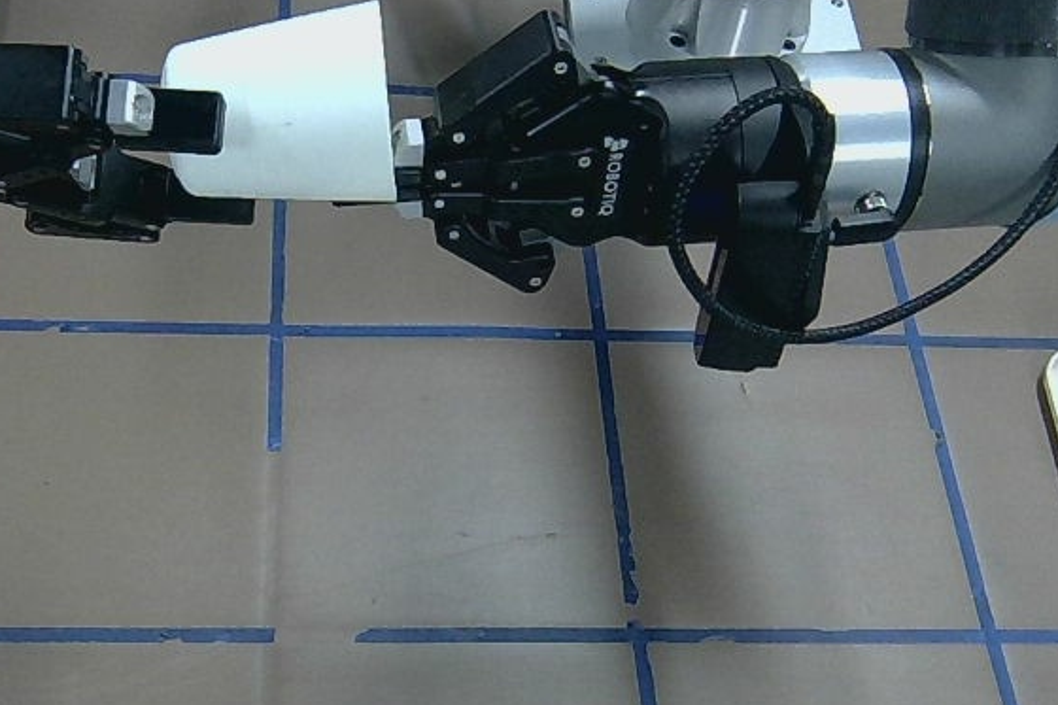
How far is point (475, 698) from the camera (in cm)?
83.5
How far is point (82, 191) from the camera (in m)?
0.54
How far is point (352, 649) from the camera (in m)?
0.85
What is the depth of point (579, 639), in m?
0.86
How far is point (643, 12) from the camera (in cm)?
110.2
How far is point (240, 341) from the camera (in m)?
0.96
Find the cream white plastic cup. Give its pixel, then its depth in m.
(308, 118), 0.481 m
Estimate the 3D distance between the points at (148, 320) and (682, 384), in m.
0.39
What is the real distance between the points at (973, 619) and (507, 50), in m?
0.57
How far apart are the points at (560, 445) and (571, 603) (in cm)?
12.4
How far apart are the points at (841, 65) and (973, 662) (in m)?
0.49
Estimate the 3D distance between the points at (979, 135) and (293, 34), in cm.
27.1
